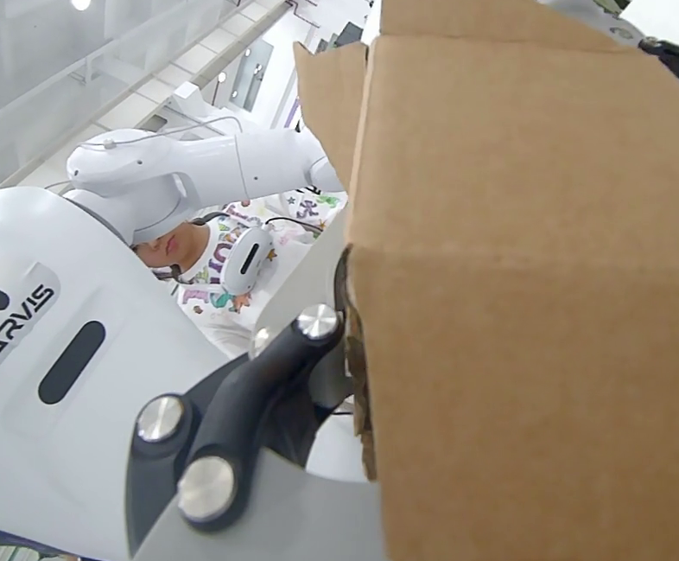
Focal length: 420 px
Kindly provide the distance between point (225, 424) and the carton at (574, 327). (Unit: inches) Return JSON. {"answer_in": 2.1}
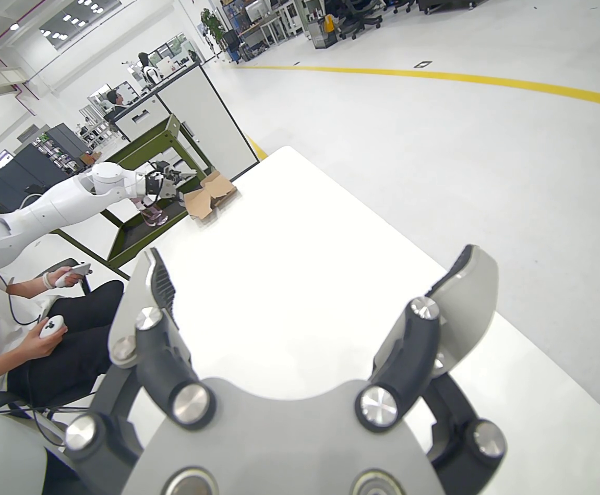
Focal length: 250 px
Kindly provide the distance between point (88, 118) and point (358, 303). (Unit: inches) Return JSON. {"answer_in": 240.9}
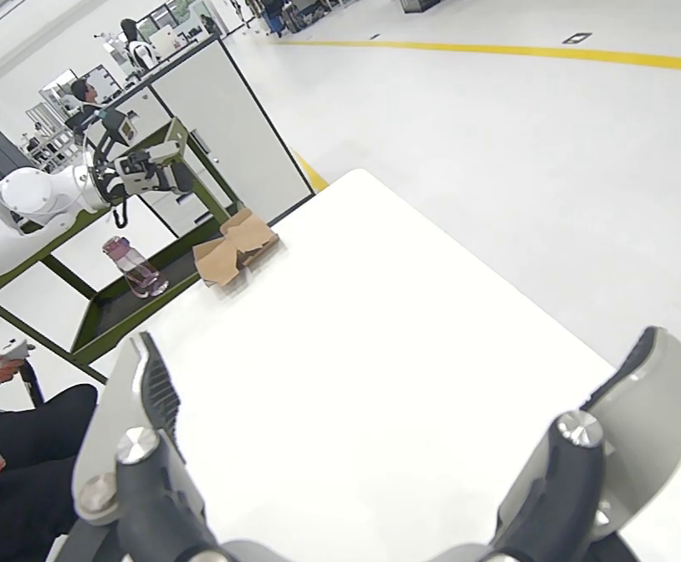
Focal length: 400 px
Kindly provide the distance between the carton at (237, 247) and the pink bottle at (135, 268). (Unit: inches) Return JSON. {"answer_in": 24.2}
